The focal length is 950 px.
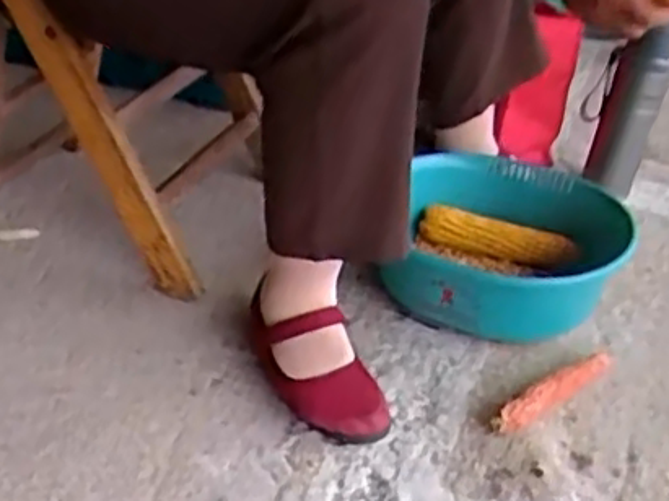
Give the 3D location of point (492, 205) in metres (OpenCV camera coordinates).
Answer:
(0.211, -0.060, 1.270)

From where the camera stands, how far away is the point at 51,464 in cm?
88.9

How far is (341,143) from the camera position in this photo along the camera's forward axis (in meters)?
0.902

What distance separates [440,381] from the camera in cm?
106.1

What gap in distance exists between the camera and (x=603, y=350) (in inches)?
44.77

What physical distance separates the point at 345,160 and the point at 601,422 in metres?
0.409

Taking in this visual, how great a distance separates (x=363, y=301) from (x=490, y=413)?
0.860ft

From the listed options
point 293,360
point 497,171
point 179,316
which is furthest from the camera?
point 497,171

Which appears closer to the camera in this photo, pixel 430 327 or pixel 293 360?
pixel 293 360

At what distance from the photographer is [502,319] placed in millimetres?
1087

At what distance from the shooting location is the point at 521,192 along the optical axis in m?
1.251

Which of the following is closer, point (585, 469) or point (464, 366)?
point (585, 469)

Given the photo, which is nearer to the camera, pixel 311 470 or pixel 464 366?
pixel 311 470

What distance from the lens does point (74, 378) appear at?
986 millimetres

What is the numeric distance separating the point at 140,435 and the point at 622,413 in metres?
0.519

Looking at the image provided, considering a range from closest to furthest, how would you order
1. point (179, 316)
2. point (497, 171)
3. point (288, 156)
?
point (288, 156) → point (179, 316) → point (497, 171)

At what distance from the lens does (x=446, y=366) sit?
1079mm

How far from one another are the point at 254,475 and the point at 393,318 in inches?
12.58

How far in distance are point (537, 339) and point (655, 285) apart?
0.267 m

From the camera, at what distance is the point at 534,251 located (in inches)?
48.72

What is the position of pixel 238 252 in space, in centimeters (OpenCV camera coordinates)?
(-13.1, 0.3, 129.2)

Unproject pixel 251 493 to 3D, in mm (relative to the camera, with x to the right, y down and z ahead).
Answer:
(-77, 226, 880)

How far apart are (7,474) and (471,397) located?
0.479 meters
